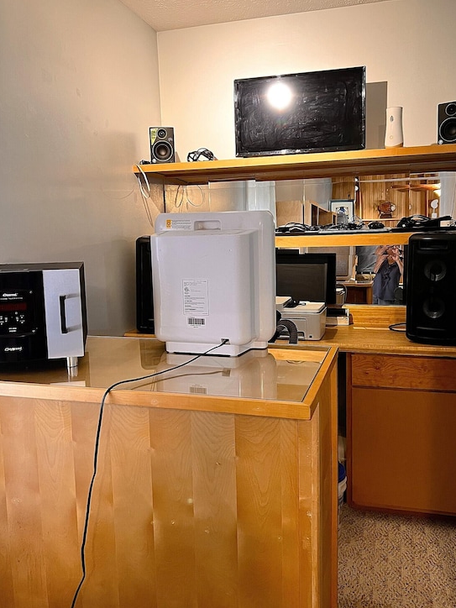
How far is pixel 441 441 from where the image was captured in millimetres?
2401

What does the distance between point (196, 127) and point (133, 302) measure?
116 cm

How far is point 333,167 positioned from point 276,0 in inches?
36.4

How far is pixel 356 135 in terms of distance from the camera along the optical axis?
2716 millimetres

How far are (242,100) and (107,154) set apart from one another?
0.81 meters

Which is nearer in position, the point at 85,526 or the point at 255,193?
the point at 85,526

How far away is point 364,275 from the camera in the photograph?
9.77 ft

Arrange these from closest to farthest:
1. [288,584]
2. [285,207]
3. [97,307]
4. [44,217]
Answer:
[288,584] < [44,217] < [97,307] < [285,207]

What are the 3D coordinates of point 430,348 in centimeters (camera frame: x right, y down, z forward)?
(91, 20, 238)

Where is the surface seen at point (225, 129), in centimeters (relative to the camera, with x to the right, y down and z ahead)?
(-1, -105, 321)

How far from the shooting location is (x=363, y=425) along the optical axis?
2516 mm

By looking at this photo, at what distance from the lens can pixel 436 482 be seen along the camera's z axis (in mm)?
2421

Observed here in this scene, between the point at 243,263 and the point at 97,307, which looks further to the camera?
the point at 97,307

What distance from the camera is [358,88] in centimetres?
271

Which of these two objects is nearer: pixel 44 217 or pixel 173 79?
pixel 44 217

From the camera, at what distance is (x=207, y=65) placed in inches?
125

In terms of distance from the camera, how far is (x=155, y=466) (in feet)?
4.60

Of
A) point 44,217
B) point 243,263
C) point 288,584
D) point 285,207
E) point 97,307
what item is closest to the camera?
point 288,584

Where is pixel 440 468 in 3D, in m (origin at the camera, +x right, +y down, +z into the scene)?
(0.96, 0.74, 2.41)

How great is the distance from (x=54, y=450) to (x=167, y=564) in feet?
1.42

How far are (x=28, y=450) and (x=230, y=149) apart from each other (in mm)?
2253

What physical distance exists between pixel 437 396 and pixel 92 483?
1.61m

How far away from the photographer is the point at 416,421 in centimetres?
244
